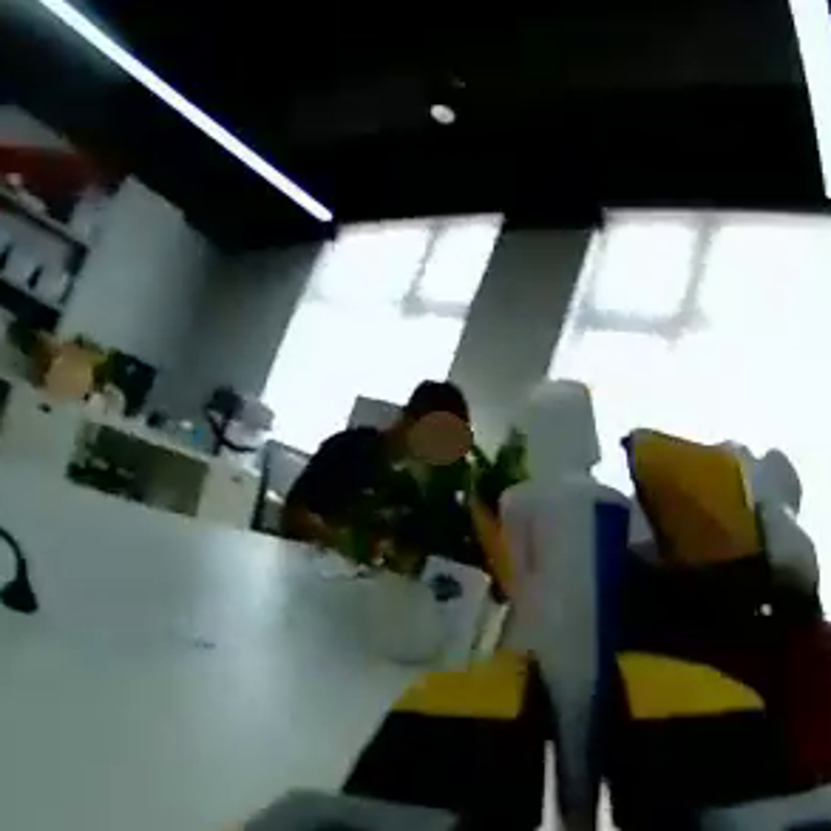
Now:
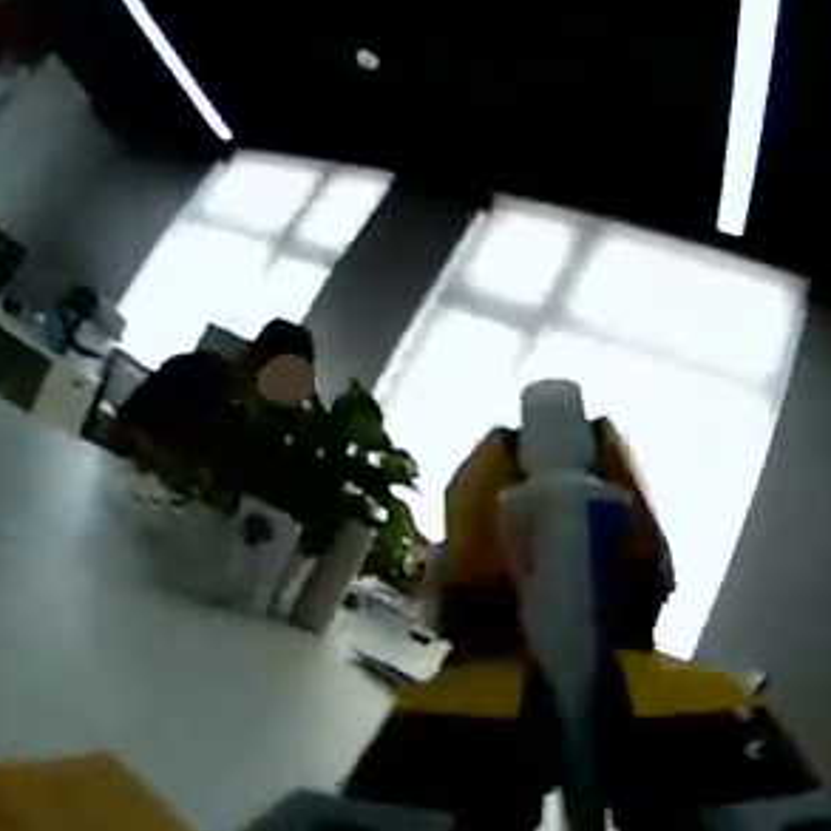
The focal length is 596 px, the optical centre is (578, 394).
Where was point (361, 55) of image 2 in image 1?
[435, 110]
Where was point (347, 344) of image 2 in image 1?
[497, 391]
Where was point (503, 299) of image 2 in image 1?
[638, 314]
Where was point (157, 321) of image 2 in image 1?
[302, 405]
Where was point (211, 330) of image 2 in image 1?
[360, 403]
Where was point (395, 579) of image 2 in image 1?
hidden
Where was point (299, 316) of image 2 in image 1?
[444, 373]
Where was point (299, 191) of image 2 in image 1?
[412, 252]
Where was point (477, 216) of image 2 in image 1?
[593, 237]
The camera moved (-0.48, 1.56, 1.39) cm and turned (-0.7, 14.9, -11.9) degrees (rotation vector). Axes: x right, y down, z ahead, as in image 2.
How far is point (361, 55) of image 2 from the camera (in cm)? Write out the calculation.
In image 1: (435, 110)
Lens distortion: too large to triangulate
Depth ≈ 235.3 cm
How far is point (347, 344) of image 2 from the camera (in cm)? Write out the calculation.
In image 1: (497, 391)
Lens distortion: too large to triangulate
Depth ≈ 297.7 cm
